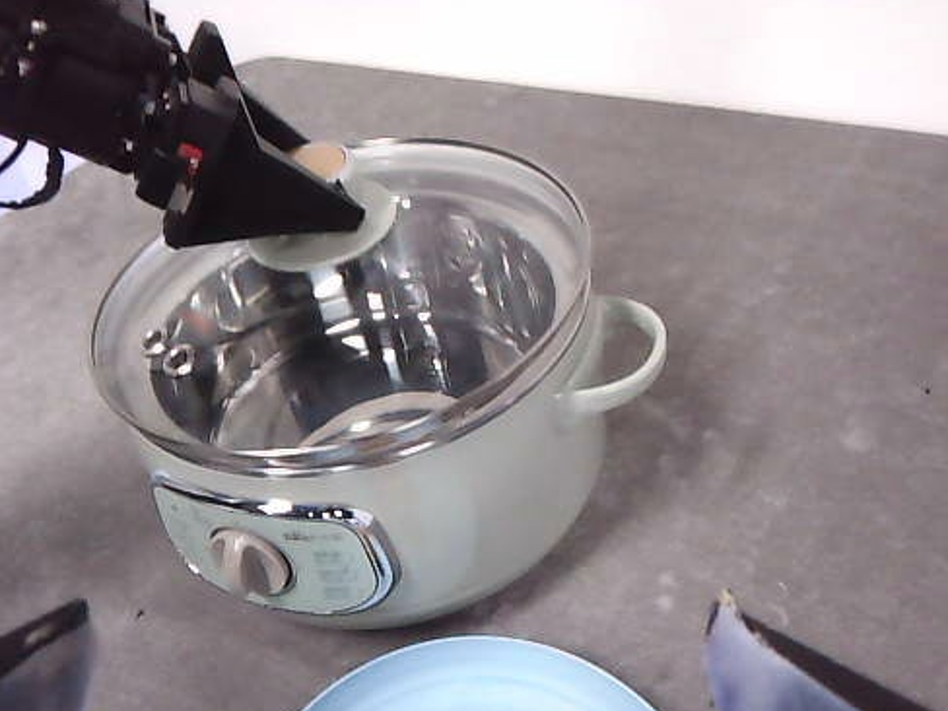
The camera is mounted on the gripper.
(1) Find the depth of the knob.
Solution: About 38.3cm.
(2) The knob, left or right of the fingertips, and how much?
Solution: Around 6.5cm left.
